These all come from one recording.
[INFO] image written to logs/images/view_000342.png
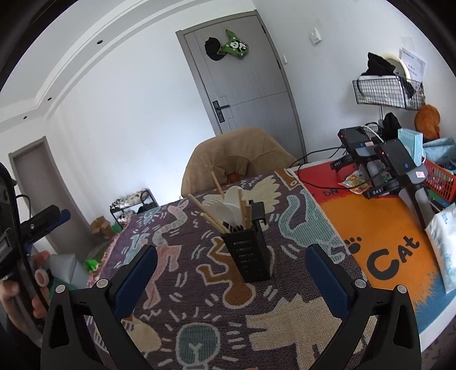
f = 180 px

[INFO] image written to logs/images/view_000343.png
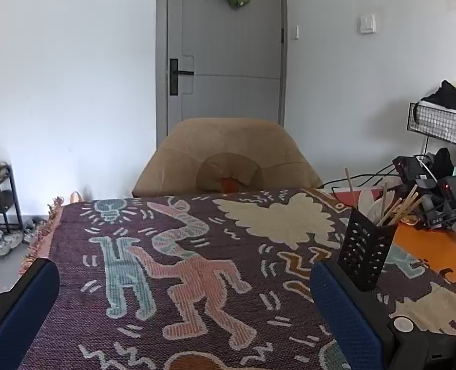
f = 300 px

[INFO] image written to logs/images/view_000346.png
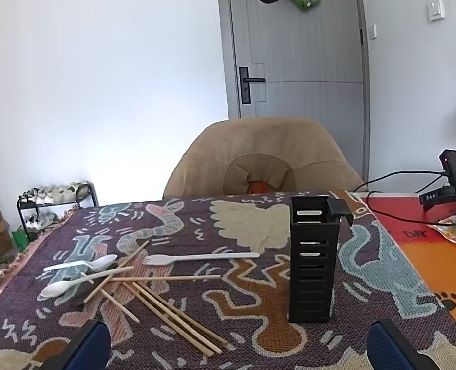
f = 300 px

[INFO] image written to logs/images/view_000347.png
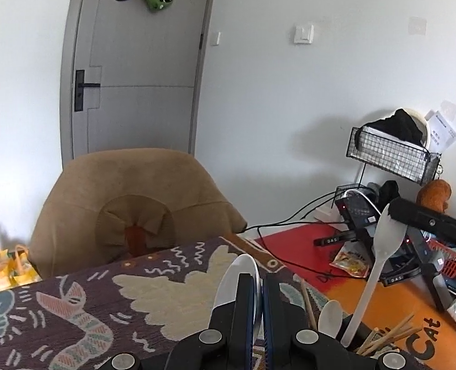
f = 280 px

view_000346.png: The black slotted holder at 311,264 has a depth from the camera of 279 mm.
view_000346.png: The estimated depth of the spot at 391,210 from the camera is 572 mm.
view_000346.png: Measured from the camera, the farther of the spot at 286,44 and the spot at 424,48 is the spot at 286,44.
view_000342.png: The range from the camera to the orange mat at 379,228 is 259 mm.
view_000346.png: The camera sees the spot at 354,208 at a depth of 575 mm.
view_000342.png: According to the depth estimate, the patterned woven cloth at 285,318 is 199 mm from the camera.
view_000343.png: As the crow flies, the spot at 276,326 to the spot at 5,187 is 1942 mm.
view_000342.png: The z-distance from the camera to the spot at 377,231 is 255 mm.
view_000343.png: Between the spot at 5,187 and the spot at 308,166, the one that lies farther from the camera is the spot at 5,187.
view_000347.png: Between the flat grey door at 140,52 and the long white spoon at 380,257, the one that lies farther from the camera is the flat grey door.
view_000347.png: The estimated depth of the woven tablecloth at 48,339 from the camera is 322 mm.
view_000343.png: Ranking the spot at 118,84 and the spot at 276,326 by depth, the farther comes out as the spot at 118,84.
